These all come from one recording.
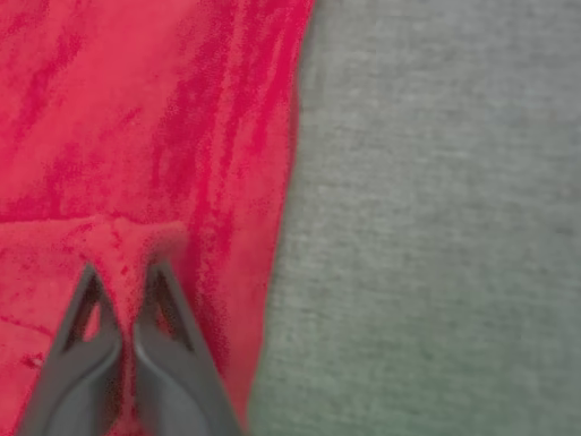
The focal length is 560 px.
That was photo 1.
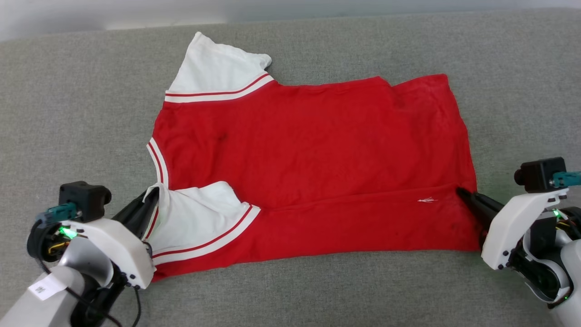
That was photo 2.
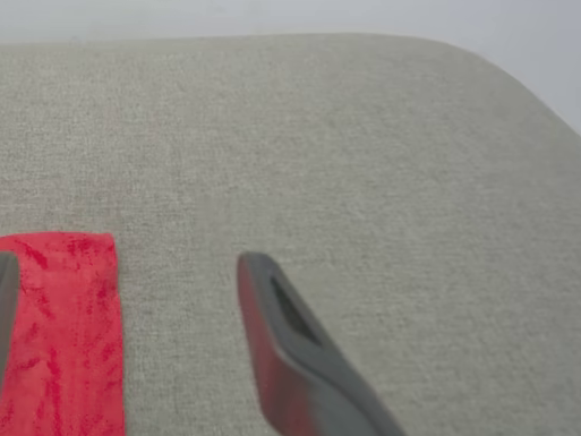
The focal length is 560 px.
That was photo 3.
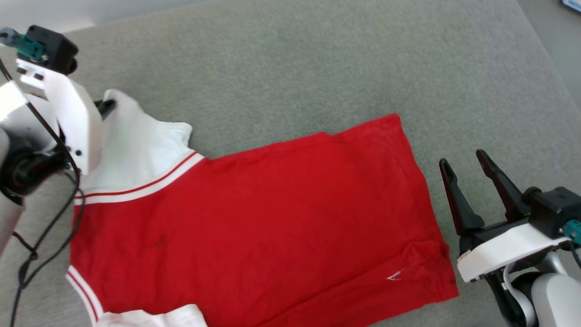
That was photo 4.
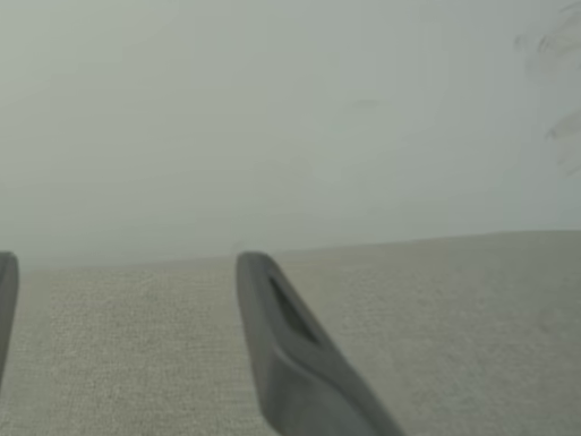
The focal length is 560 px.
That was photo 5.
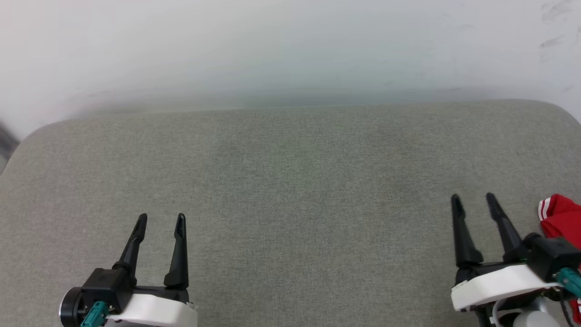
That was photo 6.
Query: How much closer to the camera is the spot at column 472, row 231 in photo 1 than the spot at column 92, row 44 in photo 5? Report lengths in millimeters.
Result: 445mm
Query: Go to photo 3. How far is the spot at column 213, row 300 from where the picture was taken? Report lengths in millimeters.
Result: 221mm
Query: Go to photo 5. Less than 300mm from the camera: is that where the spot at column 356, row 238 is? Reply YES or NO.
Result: NO
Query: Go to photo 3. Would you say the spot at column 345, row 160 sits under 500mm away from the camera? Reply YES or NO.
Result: YES
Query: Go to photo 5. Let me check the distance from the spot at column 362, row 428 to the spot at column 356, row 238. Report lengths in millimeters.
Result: 626mm
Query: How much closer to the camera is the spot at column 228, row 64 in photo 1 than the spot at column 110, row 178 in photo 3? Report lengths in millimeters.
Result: 141mm
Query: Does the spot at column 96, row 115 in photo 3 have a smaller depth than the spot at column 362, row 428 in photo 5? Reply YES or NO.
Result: NO
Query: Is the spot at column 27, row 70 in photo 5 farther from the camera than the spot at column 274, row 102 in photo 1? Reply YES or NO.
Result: YES
